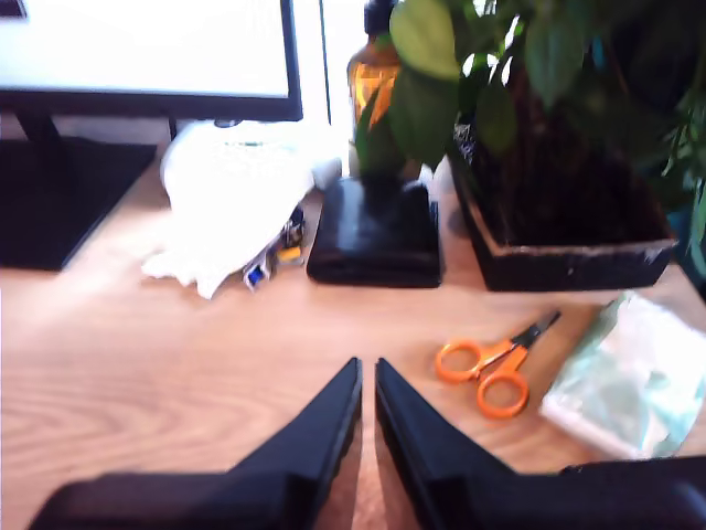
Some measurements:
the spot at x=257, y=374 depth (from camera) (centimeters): 29.4
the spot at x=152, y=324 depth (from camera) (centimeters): 32.8
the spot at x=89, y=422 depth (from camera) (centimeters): 27.5
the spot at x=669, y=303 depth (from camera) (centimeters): 32.4
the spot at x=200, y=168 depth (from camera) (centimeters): 37.4
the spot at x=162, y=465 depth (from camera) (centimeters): 25.4
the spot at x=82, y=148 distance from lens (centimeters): 49.4
